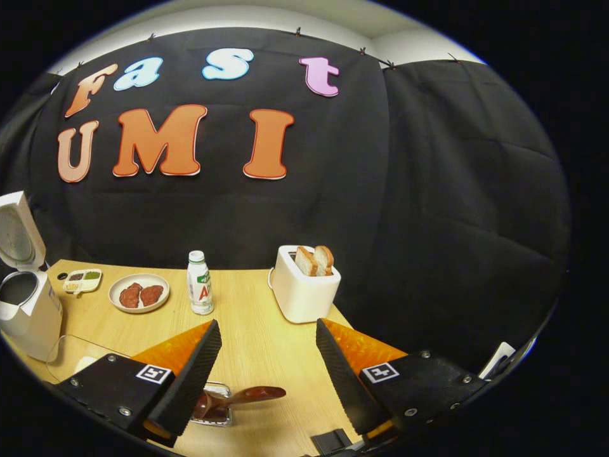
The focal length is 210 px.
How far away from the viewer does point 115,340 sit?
243 millimetres

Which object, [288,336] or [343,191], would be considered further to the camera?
[343,191]

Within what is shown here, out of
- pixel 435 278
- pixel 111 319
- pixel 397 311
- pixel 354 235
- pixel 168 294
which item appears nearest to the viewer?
pixel 111 319

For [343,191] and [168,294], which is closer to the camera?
[168,294]

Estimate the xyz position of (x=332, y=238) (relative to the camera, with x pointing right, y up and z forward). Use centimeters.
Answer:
(12.2, -4.8, 88.4)

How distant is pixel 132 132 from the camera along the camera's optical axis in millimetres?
458

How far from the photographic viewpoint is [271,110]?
62.1 centimetres

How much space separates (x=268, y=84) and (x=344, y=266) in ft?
3.07

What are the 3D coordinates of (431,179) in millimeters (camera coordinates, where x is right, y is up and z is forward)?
(494, 205, 642)

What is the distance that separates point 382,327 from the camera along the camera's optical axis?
0.76 m

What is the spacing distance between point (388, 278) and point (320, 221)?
0.40m

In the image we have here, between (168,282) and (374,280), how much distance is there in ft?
2.75

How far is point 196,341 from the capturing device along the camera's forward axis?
9.8cm

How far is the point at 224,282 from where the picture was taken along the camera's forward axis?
0.62 meters

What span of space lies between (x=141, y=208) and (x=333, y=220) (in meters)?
0.79

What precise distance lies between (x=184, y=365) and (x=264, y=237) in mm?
726

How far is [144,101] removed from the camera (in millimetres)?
427

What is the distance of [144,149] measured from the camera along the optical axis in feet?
1.66

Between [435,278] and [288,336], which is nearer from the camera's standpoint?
[288,336]

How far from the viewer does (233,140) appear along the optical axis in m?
0.62

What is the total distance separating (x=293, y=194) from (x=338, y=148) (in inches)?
11.13

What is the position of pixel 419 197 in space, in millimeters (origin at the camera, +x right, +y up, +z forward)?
(455, 138, 697)

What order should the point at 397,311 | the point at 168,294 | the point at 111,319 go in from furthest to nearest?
the point at 397,311 > the point at 168,294 > the point at 111,319
